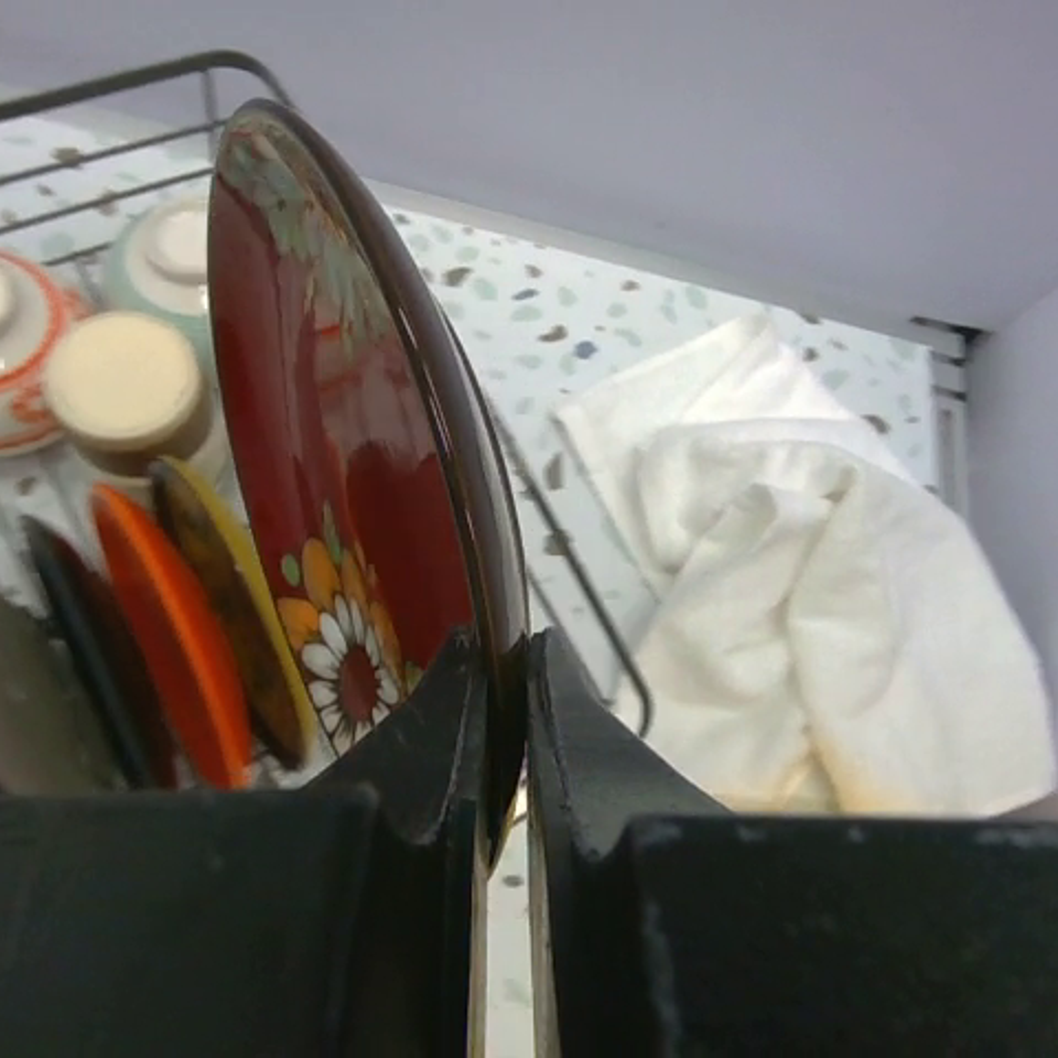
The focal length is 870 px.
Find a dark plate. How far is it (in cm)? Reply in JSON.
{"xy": [109, 662], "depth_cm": 30.2}
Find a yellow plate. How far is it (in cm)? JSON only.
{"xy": [212, 538], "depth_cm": 33.0}
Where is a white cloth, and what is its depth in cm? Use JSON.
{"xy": [838, 662], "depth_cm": 47.5}
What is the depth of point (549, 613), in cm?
49.5
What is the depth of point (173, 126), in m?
0.55
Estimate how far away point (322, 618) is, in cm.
22.6
